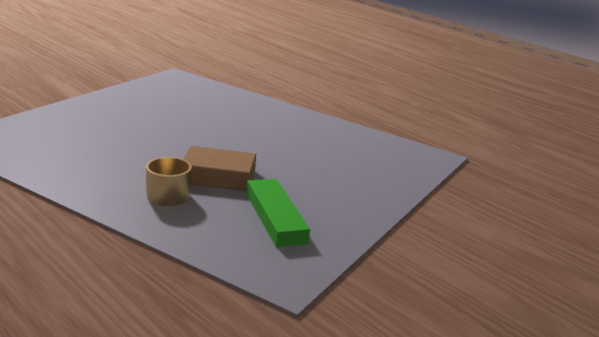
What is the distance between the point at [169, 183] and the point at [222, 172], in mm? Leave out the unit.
58
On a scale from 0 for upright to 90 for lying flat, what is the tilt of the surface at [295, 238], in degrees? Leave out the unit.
0
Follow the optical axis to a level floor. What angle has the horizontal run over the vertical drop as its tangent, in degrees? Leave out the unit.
65
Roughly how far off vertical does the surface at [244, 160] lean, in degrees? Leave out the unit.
90
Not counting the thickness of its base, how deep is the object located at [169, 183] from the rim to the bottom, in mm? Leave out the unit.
25
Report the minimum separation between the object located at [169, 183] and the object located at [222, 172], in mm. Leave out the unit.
8
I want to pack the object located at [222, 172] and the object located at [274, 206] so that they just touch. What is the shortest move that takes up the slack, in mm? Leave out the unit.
5
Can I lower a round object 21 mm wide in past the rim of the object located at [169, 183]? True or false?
True.
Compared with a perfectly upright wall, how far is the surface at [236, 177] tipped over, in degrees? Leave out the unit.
0
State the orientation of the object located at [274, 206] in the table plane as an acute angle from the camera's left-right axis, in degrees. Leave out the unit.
71
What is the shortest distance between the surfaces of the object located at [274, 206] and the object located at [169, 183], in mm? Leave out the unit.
50
